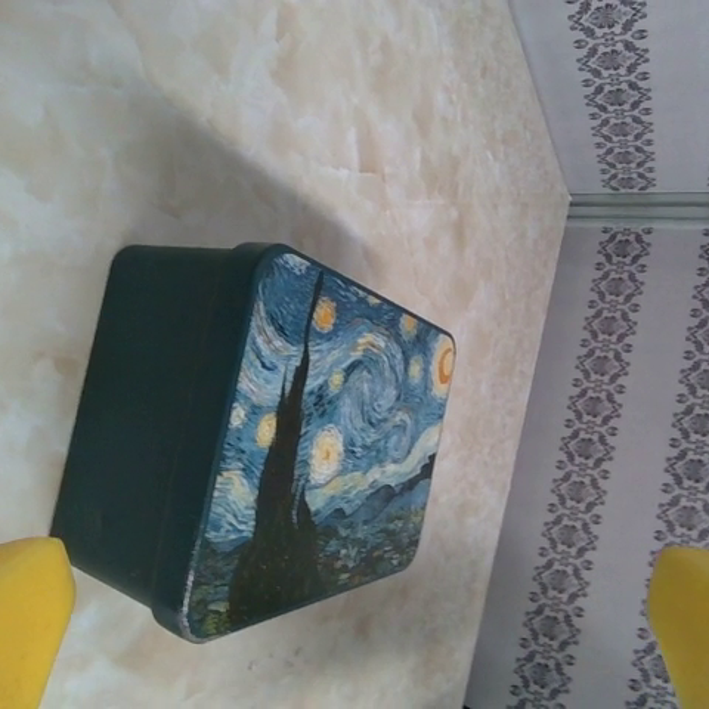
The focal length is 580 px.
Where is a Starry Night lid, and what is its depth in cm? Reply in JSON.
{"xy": [318, 491], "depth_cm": 22.4}
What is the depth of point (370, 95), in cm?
35.2
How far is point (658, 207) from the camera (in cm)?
82.2
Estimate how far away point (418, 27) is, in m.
0.393
